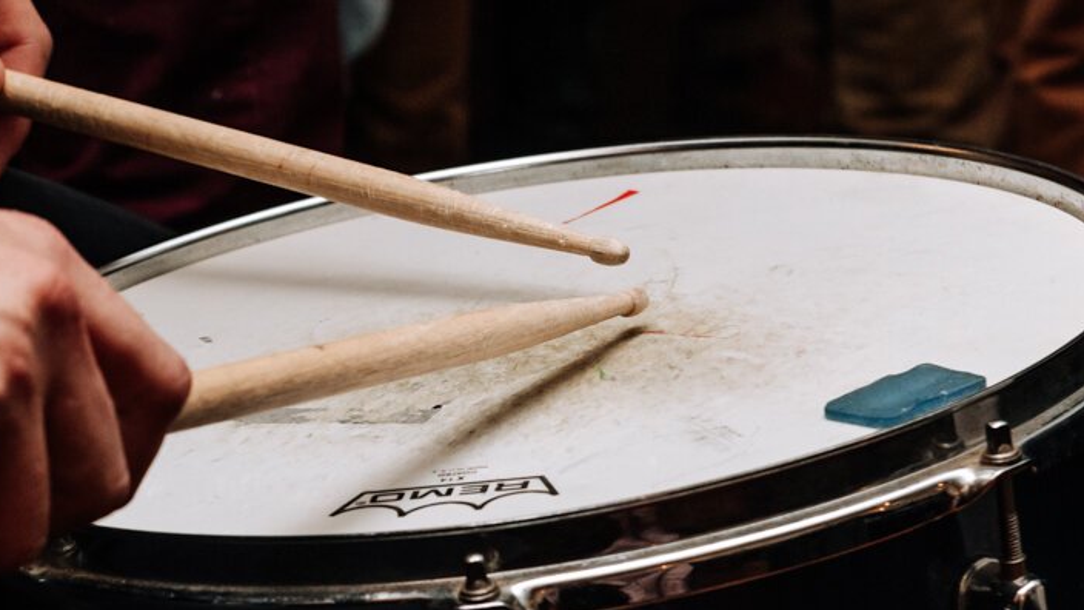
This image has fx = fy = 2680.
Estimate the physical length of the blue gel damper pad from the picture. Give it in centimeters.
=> approx. 5.0 centimetres
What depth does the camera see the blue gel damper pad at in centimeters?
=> approx. 80.8 centimetres
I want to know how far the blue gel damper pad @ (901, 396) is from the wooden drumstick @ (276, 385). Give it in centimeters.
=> approx. 19.1 centimetres
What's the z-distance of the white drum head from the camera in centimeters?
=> approx. 87.8 centimetres
